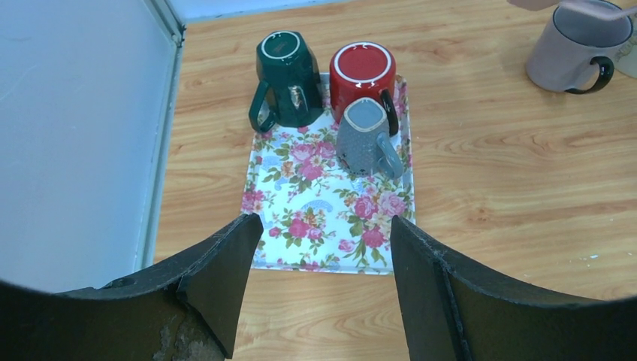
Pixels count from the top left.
On a round trip from its current spot to the red mug and back, does the gripper's return leg head left in the camera view?
Answer: Yes.
Which way, left or right, should a helper shove the red mug, as seen by the camera, so the gap between it and the gripper grows?
Answer: Right.
